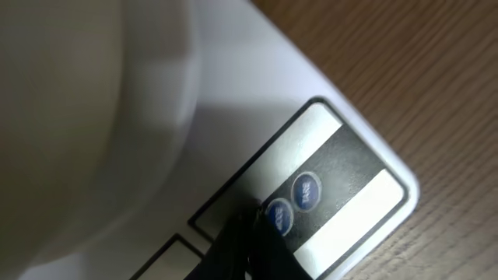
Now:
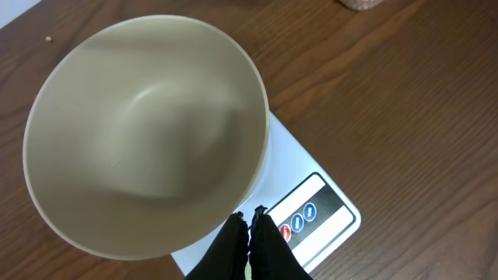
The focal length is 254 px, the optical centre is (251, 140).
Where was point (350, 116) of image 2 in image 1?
out of view
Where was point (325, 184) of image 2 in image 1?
[342, 125]
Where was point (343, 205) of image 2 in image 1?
[383, 169]
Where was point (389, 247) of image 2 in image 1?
[465, 234]
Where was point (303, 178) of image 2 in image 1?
[289, 115]
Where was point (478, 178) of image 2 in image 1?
out of view
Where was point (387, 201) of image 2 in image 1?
[468, 144]
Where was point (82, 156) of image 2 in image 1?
out of view
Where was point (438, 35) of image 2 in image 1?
out of view
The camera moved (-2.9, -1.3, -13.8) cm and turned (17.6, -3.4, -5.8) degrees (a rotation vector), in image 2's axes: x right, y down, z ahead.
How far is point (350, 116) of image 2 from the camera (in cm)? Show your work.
Match in image 1: out of view, so can't triangulate
Depth ≈ 25.9 cm
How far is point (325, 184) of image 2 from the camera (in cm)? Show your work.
Match in image 1: (342, 125)
Lens distortion: small
Without the rotation = (342, 125) rotated by (-17.6, 3.4, 5.8) degrees = (360, 216)
Disparity in x = 360 - 325 = 35 px
Pixels from centre = 360 - 251 = 109 px
Depth = (focal length * move right - pixels from centre * move ahead) / disparity = (254 * (-2.9) - 109 * (-13.8)) / 35 = (-736.6 - (-1504.2)) / 35 = 767.6 / 35 = 21.9 cm
